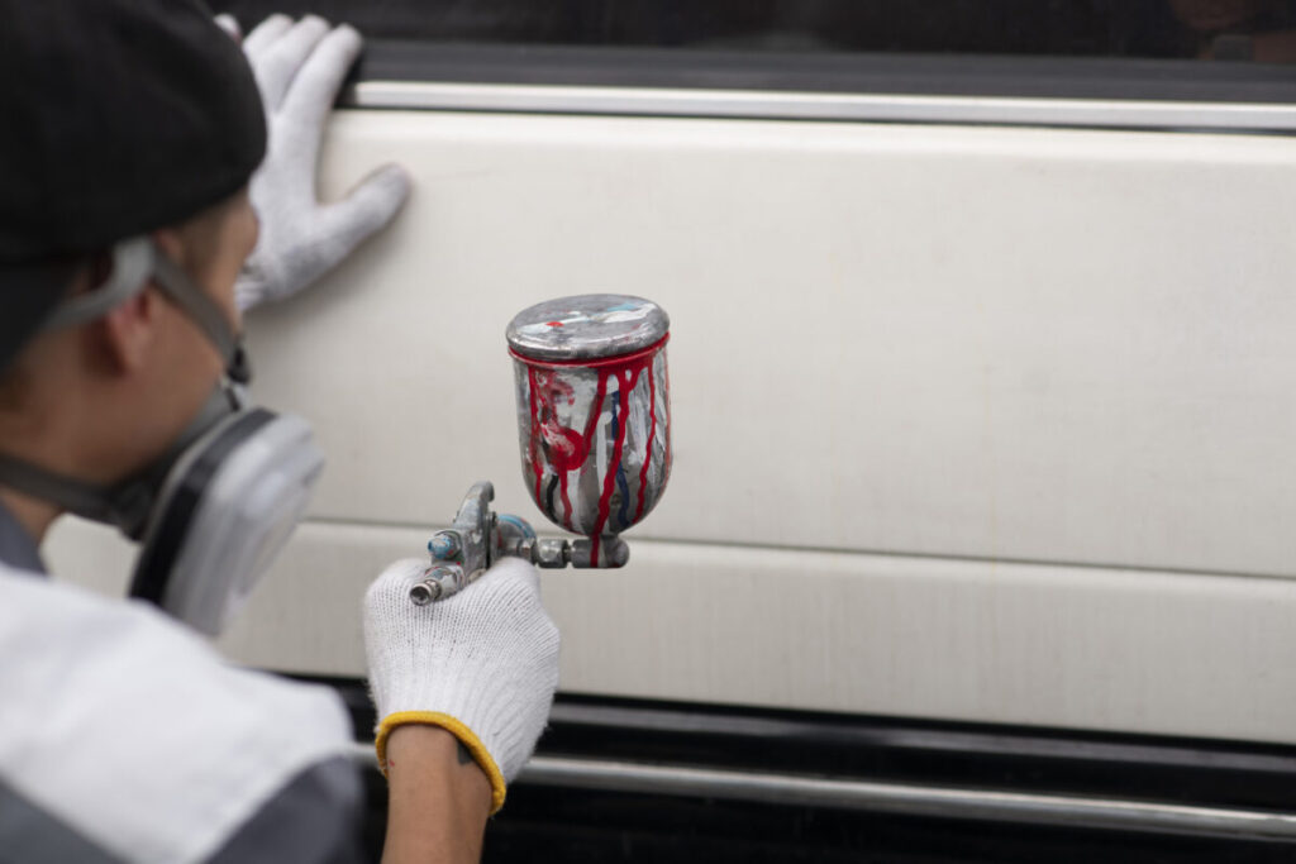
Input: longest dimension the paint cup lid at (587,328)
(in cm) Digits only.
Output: 8.4
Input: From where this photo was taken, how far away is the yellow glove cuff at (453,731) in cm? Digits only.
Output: 109.8
